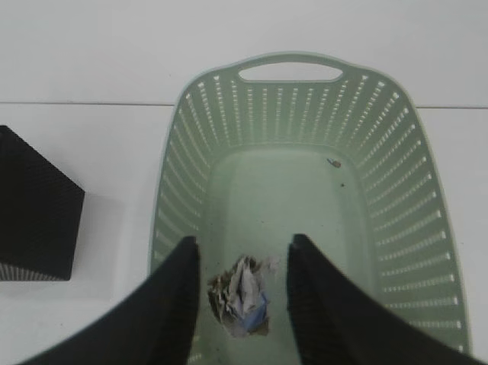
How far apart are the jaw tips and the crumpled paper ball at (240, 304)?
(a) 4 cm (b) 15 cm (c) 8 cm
b
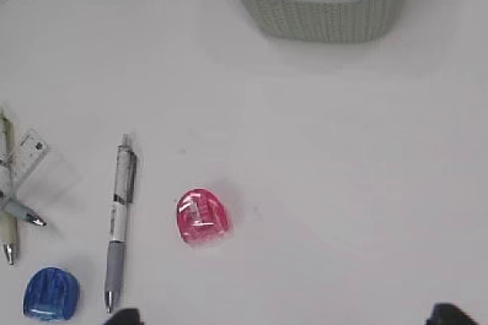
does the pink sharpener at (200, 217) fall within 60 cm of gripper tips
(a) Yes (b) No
a
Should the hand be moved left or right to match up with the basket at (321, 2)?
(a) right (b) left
a
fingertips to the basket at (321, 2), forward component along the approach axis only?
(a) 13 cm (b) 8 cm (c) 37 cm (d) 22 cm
c
